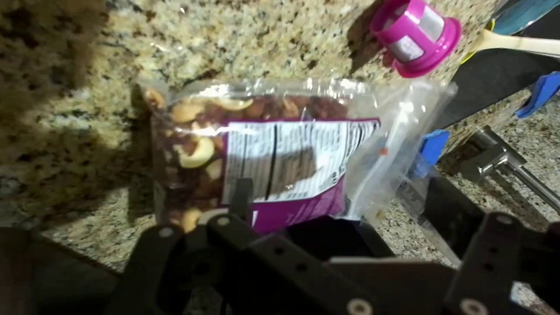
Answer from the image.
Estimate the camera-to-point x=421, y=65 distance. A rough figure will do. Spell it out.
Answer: Twenty-three centimetres
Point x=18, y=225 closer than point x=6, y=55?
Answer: No
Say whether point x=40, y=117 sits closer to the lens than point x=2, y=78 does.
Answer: No
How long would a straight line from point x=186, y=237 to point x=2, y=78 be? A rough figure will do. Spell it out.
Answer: Twelve centimetres
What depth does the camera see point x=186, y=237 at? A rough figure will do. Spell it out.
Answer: Eleven centimetres
